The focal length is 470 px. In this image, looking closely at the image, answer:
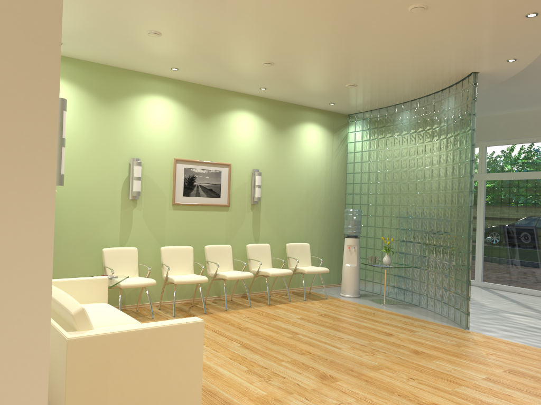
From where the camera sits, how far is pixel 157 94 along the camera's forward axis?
22.3 ft

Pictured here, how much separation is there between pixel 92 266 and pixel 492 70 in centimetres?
582

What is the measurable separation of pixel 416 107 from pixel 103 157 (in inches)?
194

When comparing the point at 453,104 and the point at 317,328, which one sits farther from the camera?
the point at 453,104

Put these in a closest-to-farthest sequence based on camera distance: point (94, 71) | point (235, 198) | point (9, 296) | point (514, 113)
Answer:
point (9, 296) < point (94, 71) < point (235, 198) < point (514, 113)

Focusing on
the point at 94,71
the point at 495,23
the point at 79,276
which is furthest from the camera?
the point at 94,71

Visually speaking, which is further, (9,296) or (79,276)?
(79,276)

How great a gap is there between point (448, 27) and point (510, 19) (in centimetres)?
55

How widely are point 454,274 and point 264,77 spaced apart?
3839 millimetres

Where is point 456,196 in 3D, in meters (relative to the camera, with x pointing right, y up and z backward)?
(2.59, 0.08, -6.54)

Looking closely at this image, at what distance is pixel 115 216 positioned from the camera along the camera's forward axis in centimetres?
645

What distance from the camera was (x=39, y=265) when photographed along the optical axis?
213cm

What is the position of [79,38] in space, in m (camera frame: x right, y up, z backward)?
(-2.17, 1.87, -5.33)

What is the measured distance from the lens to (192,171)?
7.14 m

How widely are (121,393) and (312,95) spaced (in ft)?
19.2

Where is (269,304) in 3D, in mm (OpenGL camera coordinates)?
(-20, -1553, -7153)

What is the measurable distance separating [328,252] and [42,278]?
7.13 metres

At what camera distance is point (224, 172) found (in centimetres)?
748

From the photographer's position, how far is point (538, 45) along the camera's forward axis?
5049 mm

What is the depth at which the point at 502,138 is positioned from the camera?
365 inches

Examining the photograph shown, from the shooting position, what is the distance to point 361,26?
470 centimetres

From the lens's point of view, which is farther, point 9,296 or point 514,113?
point 514,113

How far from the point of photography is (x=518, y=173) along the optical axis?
9118 millimetres
